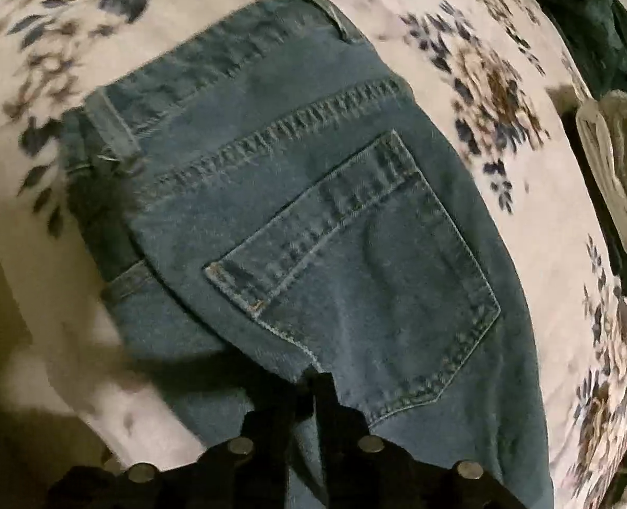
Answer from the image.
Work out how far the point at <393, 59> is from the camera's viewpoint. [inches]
~8.3 in
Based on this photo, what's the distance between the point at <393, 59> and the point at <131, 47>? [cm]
~18.7 cm
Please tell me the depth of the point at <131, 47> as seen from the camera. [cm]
~16.0 cm
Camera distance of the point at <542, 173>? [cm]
~27.6 cm
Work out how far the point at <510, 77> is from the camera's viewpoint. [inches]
~11.3 in
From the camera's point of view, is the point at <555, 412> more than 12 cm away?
yes
